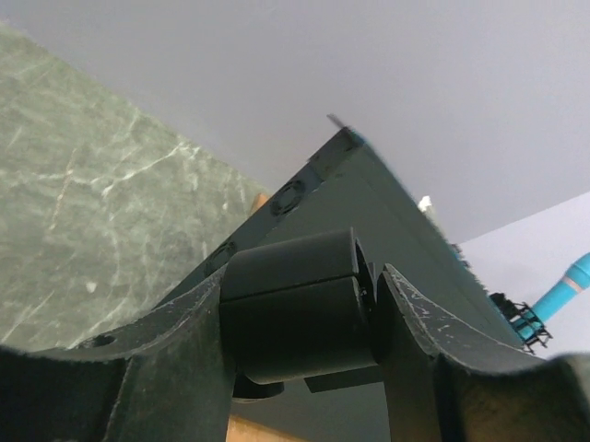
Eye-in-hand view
[request] How far is the surface at 432,229 from me, looking through this camera? Report lengths in inches.
[reply] roughly 14.6 inches
[request] How far is the surface at 463,353 from me, looking through this camera? Report lengths in inches.
[reply] roughly 2.7 inches
[request] How far is the surface at 38,42 from me, looking through this camera? Report lengths in inches.
[reply] roughly 18.2 inches
